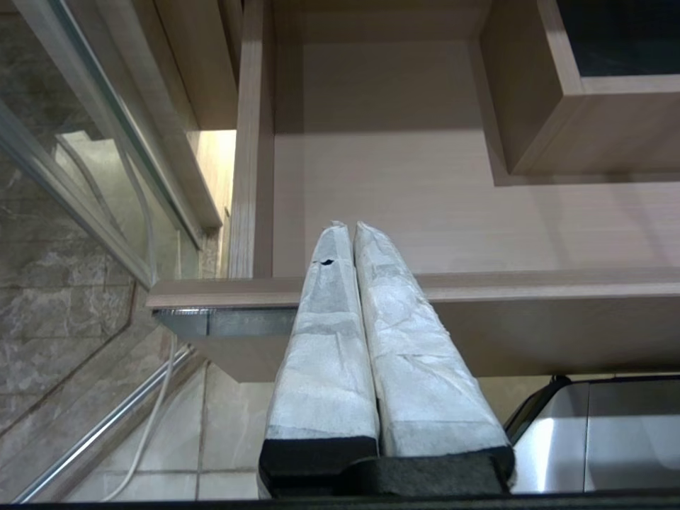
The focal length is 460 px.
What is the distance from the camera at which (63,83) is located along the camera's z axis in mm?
310

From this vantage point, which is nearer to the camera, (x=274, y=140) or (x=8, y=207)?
(x=274, y=140)

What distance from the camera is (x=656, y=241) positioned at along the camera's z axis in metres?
0.453

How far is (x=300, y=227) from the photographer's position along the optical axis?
0.432m

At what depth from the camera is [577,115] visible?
39.7 cm

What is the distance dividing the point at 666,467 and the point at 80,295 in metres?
0.681

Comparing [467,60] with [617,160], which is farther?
[467,60]

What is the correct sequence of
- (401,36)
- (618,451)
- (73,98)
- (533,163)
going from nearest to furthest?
(73,98) < (618,451) < (533,163) < (401,36)

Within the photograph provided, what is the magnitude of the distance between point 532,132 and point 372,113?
166 millimetres

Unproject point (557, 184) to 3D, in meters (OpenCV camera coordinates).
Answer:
(0.218, -0.071, 0.473)

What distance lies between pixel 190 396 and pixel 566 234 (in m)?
0.479

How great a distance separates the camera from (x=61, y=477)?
0.505 metres

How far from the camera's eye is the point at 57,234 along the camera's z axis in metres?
0.640

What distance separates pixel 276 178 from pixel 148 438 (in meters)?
0.367

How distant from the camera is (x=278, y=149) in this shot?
1.544 feet

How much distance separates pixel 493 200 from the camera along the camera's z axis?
459 mm

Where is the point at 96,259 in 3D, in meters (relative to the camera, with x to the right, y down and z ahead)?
(-0.353, 0.007, 0.628)

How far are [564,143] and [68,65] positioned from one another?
419 millimetres

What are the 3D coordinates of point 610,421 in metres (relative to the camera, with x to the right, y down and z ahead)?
(0.237, 0.147, 0.409)

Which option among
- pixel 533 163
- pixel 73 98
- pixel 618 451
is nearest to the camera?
pixel 73 98

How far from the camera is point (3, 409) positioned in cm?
53.1

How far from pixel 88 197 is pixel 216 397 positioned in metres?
0.346

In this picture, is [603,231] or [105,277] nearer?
[603,231]
